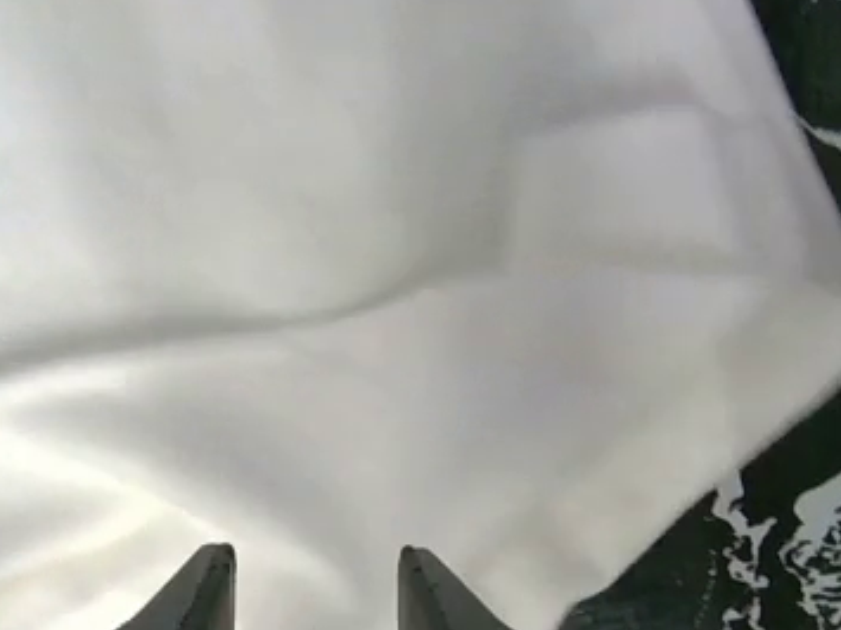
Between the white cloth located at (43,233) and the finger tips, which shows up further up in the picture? The white cloth located at (43,233).
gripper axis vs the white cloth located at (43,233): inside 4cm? No.
